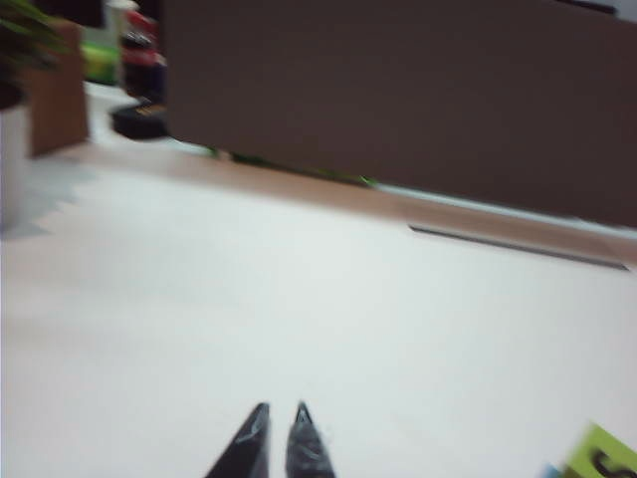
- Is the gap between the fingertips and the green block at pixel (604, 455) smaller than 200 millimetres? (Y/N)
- N
